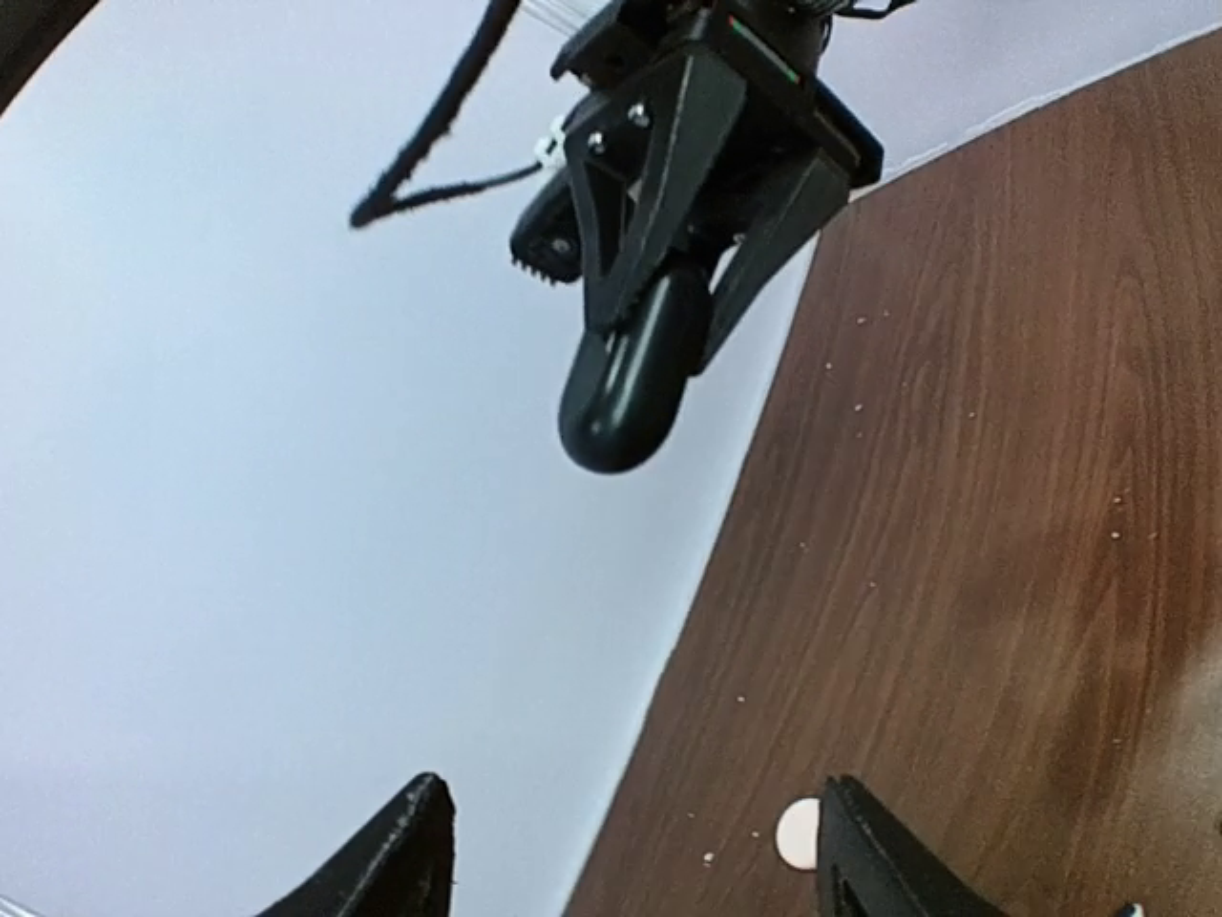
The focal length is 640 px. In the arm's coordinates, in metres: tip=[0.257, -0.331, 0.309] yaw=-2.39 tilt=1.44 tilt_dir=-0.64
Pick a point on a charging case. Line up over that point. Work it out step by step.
Charging case: at (621, 392)
Where the gripper would land: (1143, 882)
Gap right in the picture ≈ 0.014 m (as if seen from straight overhead; perspective puts the point's pixel left of the landing spot)
Gap up in the picture ≈ 0.097 m
Picture right, in the arm's axes = (cos(yaw), sin(yaw)) = (cos(-2.39), sin(-2.39)) = (-0.731, -0.683)
Picture up, in the arm's axes = (-sin(yaw), cos(yaw)) = (0.683, -0.731)
Move = gap right · picture right + gap up · picture up = 0.014 · (-0.731, -0.683) + 0.097 · (0.683, -0.731) = (0.056, -0.080) m
Target = tip + move = (0.257, -0.331) + (0.056, -0.080) = (0.313, -0.411) m
Length of the move = √(0.056² + (-0.080)²) = 0.098 m
Lined up to begin with (within 0.02 m)? 0.098 ≥ 0.02, so no
